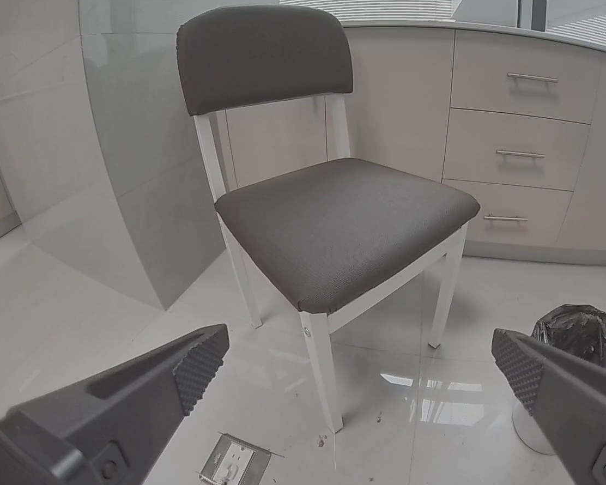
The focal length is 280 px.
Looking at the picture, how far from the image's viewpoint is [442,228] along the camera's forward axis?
0.386 meters

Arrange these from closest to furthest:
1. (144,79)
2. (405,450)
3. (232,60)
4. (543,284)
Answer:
(232,60)
(405,450)
(144,79)
(543,284)

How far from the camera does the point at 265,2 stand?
3.370ft

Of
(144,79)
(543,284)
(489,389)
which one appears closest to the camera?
(489,389)

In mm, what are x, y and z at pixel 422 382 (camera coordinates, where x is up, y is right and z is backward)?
(-351, 275, -622)

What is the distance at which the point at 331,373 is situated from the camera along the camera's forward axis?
1.397 ft

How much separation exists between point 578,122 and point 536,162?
180mm

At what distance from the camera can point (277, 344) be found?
2.558ft

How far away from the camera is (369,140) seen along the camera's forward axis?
81.0cm

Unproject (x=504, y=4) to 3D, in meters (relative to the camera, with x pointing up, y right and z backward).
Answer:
(1.011, 0.841, -0.738)

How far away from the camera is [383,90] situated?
27.75 inches

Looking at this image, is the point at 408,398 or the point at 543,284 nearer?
the point at 408,398

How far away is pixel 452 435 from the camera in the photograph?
1.653ft

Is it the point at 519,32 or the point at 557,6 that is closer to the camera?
the point at 519,32

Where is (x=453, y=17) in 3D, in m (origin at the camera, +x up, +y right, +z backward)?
(0.979, 0.637, -0.871)

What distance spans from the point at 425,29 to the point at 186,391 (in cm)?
84.6

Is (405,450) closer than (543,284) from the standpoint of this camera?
Yes

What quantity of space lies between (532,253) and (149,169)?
1326 mm

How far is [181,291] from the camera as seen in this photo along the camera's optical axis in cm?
96.2

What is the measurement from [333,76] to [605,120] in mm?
814

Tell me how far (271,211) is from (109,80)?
556 mm

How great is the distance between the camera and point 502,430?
0.475 metres

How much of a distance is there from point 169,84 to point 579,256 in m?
1.565
